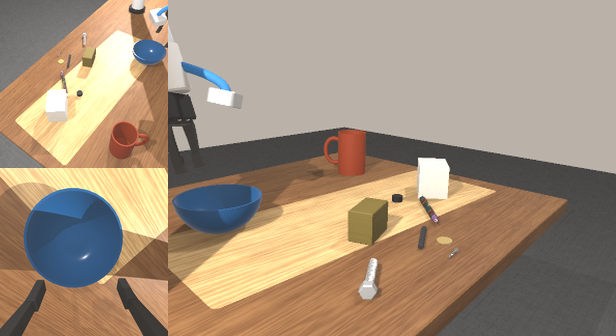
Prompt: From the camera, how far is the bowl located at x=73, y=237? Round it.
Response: approximately 0.19 metres

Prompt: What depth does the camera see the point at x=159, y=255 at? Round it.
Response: approximately 0.23 metres

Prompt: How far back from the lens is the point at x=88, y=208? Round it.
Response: approximately 0.16 metres

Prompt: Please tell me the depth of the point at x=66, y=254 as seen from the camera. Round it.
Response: approximately 0.19 metres

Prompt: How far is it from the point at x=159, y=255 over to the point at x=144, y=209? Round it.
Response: approximately 0.11 metres

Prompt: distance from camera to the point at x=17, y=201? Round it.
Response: approximately 0.17 metres

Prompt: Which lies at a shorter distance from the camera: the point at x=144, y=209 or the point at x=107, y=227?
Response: the point at x=107, y=227

